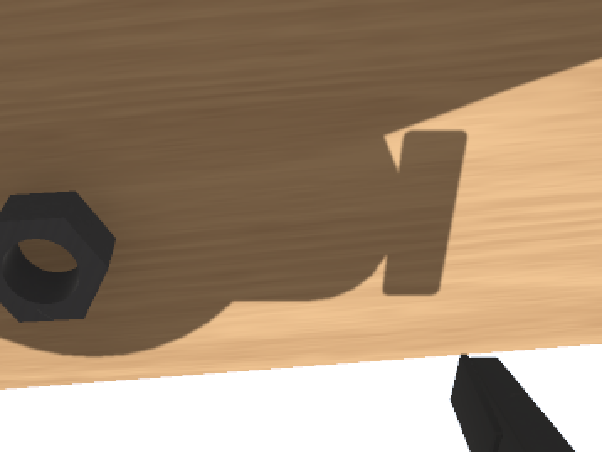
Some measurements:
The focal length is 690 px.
* **the nut at pixel <36, 283> distance from viewpoint:** 6 in
* **the point at <306, 61> camera distance:** 6 in
* **the point at <63, 363> distance from viewpoint:** 7 in
